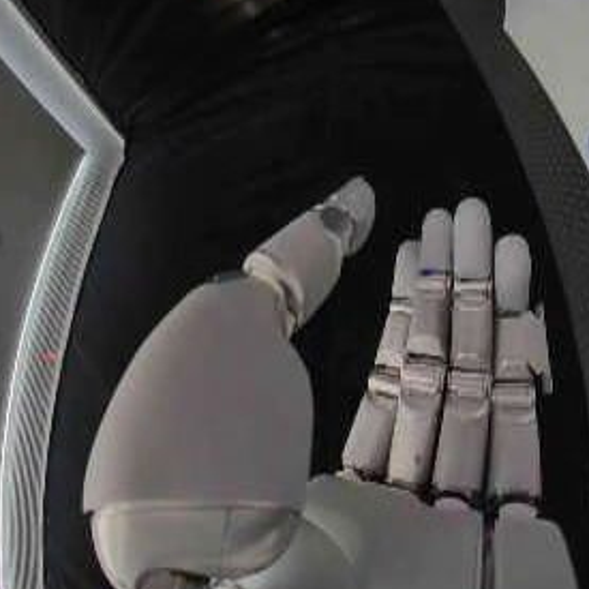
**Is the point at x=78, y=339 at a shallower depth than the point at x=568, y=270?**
no

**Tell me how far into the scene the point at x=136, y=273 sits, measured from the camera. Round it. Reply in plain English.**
It's about 1.2 m away.

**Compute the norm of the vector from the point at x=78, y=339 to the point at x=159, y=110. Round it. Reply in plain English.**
Roughly 1.2 m.

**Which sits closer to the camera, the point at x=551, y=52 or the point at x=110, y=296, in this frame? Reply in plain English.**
Pretty sure it's the point at x=551, y=52.

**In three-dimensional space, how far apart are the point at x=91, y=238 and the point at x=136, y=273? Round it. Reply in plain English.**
Close to 0.8 m.

